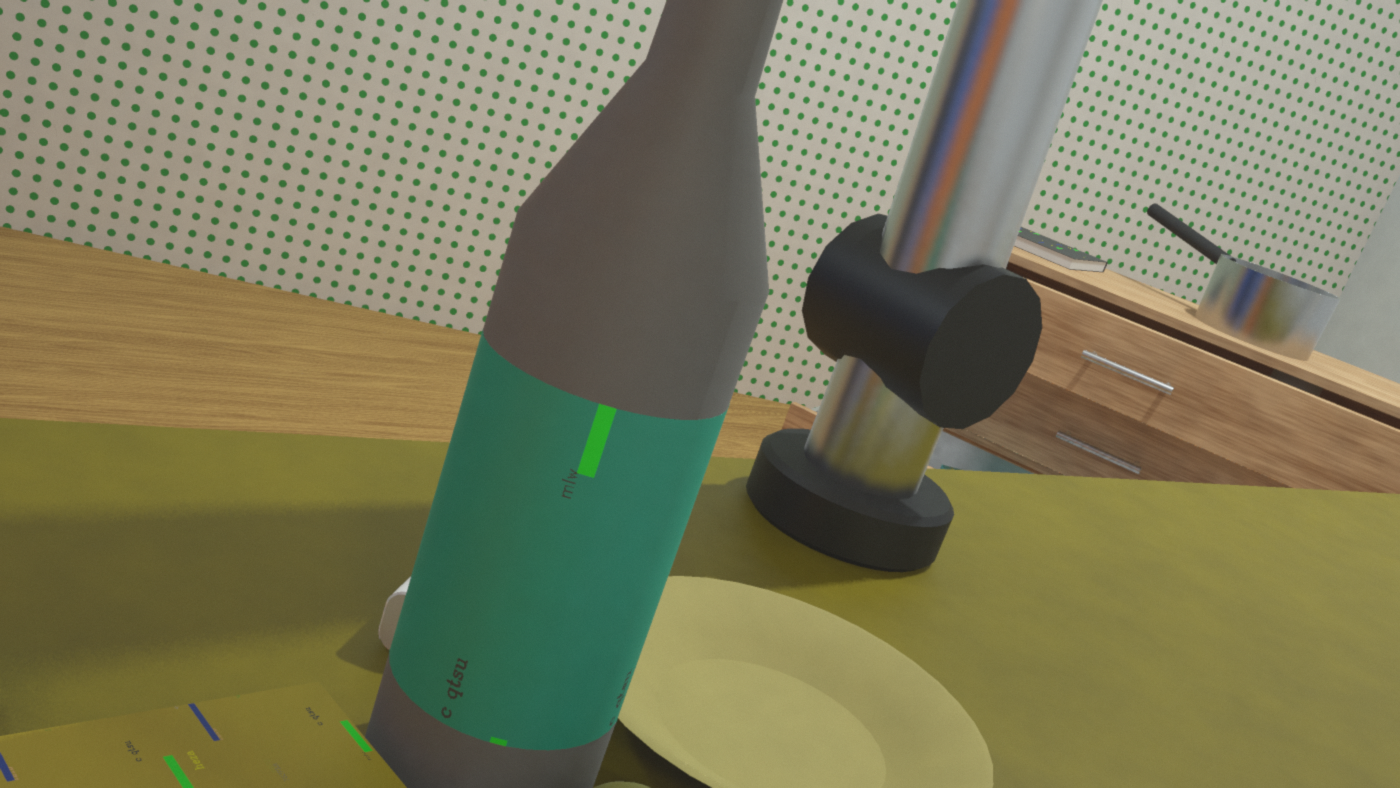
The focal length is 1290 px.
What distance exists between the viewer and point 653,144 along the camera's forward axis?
34.1 cm

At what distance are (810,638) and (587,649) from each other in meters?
0.214

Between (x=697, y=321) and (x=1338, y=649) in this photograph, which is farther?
(x=1338, y=649)

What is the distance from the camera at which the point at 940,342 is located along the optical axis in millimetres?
660

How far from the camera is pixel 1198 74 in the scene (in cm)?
323.0

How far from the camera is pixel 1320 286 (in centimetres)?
358.4

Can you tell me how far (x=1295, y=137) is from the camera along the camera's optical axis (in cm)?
337.8

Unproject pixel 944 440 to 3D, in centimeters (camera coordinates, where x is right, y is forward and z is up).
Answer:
(38.5, 203.3, -7.3)

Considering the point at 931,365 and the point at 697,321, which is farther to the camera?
the point at 931,365

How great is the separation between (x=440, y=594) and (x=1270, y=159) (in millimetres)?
3459

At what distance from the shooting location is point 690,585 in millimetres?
565

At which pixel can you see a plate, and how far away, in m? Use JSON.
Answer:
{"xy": [791, 698], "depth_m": 0.536}

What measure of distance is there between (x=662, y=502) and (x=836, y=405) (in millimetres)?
362

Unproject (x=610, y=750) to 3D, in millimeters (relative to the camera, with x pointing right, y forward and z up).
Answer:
(-32, 466, -129)

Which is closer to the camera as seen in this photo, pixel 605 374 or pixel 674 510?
pixel 605 374

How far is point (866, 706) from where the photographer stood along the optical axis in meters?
0.543

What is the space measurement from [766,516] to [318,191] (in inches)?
89.64

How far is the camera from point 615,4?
2.786 meters
